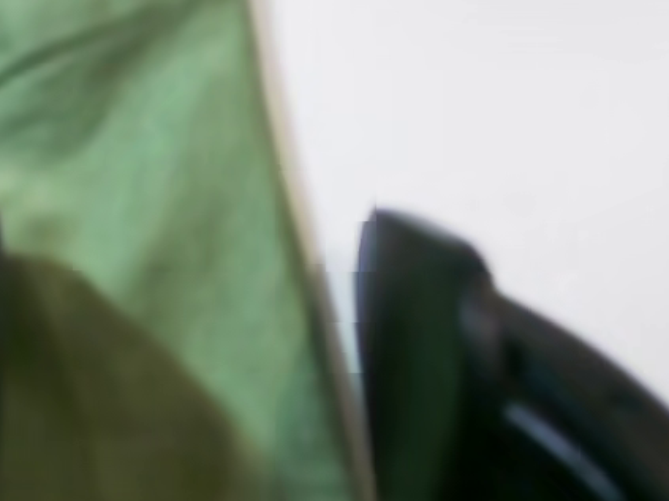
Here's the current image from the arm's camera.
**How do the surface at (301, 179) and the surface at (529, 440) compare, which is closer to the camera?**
the surface at (529, 440)

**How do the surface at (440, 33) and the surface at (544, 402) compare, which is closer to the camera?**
the surface at (544, 402)

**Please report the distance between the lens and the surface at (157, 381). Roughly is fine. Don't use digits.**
one hundred four millimetres

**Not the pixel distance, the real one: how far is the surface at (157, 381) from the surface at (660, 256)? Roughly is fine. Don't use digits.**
sixty-six millimetres

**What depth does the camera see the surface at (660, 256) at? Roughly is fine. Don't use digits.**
one hundred twenty millimetres

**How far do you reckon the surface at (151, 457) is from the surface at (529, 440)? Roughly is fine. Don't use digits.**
forty-six millimetres

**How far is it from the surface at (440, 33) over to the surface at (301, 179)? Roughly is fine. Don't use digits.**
twenty-eight millimetres

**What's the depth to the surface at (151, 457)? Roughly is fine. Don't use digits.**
one hundred two millimetres

